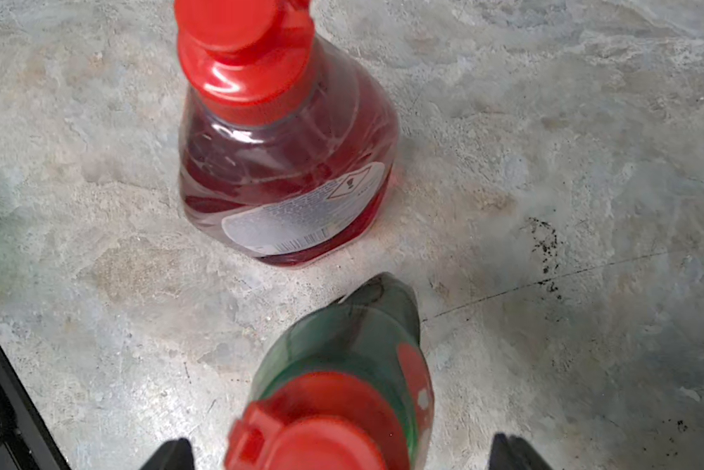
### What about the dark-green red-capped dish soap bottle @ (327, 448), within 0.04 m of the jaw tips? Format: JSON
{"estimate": true}

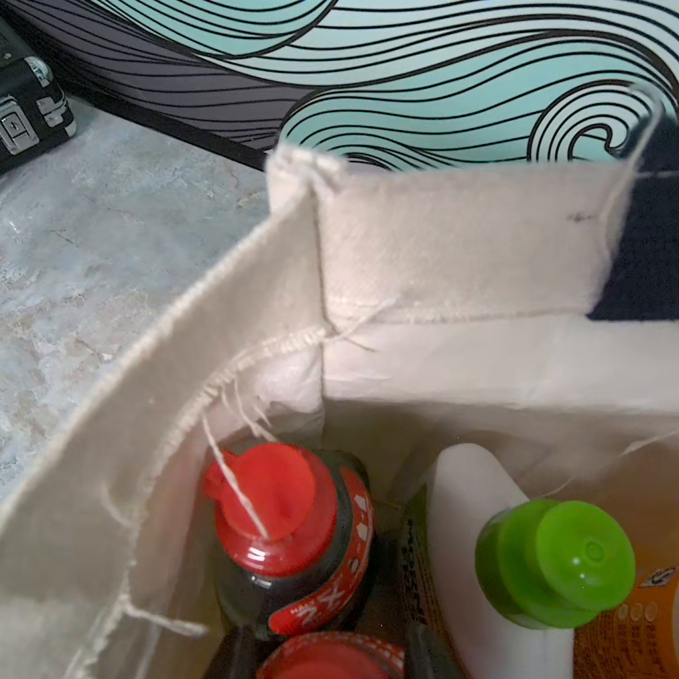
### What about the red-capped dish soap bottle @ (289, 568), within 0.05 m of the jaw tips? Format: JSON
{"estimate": true}

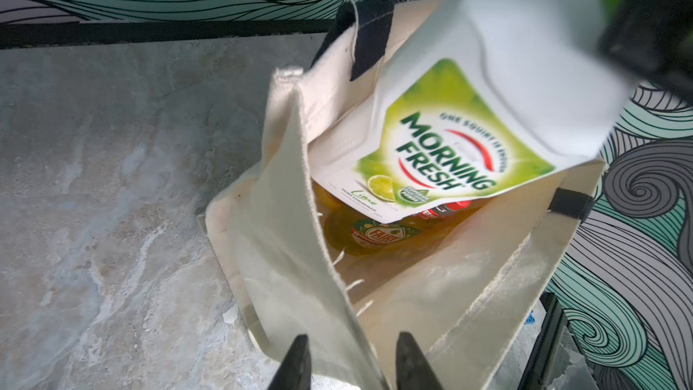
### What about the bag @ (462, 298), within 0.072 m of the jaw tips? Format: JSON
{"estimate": false}

